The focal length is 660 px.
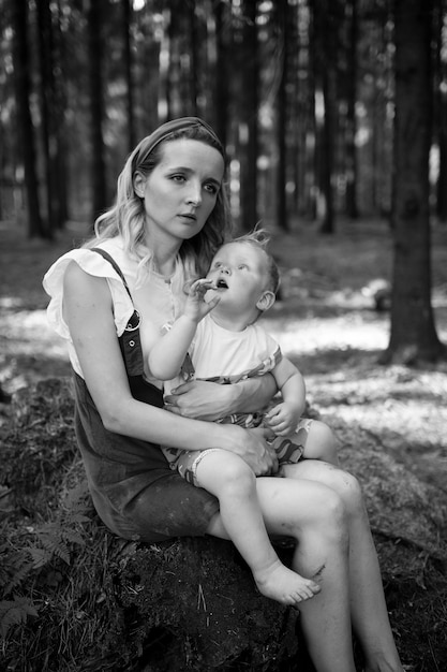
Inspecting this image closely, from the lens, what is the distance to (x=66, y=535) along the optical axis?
2691mm

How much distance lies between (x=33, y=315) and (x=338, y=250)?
821cm

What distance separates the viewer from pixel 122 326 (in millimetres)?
2398

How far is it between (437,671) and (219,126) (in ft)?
41.9

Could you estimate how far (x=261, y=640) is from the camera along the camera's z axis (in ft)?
8.06

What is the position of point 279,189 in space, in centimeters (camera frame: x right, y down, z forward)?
(163, -428, 1934)

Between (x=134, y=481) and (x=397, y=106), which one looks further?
(x=397, y=106)

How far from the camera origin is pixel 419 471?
446cm

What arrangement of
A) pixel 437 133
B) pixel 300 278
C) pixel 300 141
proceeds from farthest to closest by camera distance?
pixel 300 141, pixel 437 133, pixel 300 278

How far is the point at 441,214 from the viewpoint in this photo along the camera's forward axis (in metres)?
21.2

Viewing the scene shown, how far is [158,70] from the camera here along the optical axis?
2538 centimetres

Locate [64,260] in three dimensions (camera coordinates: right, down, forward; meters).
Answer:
(-0.57, -0.27, 2.38)

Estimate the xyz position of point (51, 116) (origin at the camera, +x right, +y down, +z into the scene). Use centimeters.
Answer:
(-417, -533, 1609)

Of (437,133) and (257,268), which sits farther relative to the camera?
(437,133)

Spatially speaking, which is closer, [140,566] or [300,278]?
[140,566]

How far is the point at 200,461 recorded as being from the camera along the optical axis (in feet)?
7.70

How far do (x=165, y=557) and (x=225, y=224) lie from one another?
4.52 ft

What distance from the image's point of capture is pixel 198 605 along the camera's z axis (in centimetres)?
249

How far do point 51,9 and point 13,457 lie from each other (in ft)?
40.8

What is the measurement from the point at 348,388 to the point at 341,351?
1.24 meters

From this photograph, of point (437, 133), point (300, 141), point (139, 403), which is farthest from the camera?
point (300, 141)

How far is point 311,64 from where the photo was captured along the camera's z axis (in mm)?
14812

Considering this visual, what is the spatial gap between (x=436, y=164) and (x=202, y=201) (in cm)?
2317
